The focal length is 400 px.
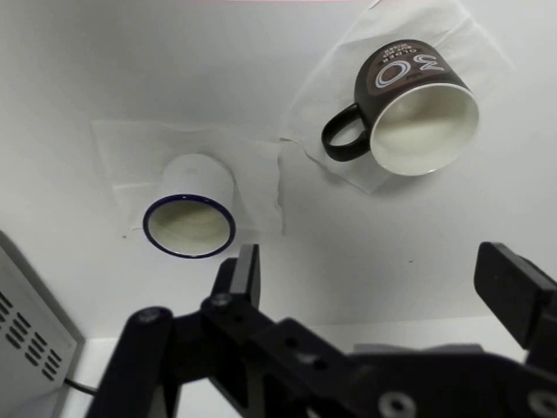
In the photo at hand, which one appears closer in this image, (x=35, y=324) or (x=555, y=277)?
(x=35, y=324)

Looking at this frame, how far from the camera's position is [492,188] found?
49.1 centimetres

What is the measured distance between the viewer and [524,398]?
0.231ft

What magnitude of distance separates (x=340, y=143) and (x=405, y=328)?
0.43 metres

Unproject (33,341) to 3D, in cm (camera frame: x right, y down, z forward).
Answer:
(-33.7, 18.3, 55.6)

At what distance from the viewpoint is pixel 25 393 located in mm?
537

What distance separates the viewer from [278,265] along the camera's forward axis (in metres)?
0.58

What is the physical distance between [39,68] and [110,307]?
39.6 cm

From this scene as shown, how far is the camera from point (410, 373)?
8.0 centimetres

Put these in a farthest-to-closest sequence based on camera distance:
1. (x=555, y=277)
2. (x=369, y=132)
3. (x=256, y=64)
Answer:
(x=555, y=277)
(x=256, y=64)
(x=369, y=132)

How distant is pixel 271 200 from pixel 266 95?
139 millimetres

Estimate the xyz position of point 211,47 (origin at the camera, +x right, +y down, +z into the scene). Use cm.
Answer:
(-6.0, -14.6, 36.1)

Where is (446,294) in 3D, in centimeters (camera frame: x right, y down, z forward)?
(27.8, 14.1, 65.0)

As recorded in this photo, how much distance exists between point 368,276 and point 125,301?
38.3 centimetres

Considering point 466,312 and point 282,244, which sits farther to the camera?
point 466,312

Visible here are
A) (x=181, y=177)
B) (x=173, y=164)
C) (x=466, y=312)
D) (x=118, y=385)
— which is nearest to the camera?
(x=118, y=385)

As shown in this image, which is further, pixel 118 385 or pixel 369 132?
pixel 369 132

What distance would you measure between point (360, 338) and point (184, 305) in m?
0.31

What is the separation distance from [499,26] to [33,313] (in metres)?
0.65

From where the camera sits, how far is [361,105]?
1.187 feet

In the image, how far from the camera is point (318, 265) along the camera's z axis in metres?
0.58

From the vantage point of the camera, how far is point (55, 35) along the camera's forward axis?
350 mm

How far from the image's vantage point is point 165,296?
624 mm
